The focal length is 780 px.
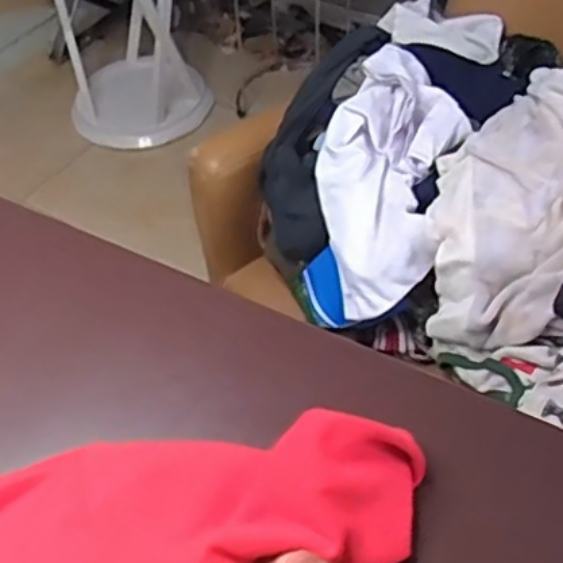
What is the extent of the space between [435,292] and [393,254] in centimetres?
8.1

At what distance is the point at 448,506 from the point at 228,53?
193.4 cm

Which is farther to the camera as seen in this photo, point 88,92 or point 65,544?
point 88,92

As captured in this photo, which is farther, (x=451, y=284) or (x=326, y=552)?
(x=451, y=284)

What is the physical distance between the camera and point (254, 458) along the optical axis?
576 millimetres

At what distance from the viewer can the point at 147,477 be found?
58.2 centimetres

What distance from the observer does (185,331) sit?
73.0 centimetres

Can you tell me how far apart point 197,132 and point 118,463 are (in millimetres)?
1612

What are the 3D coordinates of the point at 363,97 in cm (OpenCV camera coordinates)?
(10.5, -23.4, 99.8)

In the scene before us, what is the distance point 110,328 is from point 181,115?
56.31 inches

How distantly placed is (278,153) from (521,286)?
1.258ft

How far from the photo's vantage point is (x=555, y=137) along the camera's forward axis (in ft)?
3.056

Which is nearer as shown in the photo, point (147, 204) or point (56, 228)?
point (56, 228)

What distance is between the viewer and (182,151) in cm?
206.2

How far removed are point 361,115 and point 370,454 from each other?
0.539 metres

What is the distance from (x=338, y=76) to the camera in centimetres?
107.6

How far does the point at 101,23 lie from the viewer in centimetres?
251.5

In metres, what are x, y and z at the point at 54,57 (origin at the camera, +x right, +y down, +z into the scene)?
(-0.684, -0.676, 2.379)

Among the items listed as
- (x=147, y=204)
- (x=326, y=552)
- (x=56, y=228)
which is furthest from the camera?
(x=147, y=204)

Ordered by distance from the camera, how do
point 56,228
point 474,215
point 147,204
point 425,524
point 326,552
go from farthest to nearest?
point 147,204 → point 474,215 → point 56,228 → point 425,524 → point 326,552

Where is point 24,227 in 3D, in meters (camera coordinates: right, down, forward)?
(-0.273, -0.057, 0.837)

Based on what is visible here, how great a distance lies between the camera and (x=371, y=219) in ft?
3.260

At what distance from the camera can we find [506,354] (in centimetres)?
92.4
